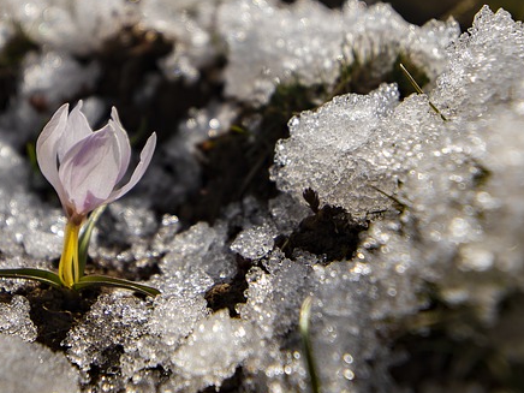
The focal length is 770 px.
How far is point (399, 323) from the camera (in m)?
0.189
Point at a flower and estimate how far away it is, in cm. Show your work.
Pixel: (82, 194)
Edge pixels: (64, 287), (113, 108)
Apparent size = sqrt((113 - 64)^2 + (287 - 108)^2) = 186 px
Physical size: about 5.5 cm
Distance = focal length * physical size / apparent size = 770 * 5.5 / 186 = 22.8 cm
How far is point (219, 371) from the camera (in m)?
0.204
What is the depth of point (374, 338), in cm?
19.2
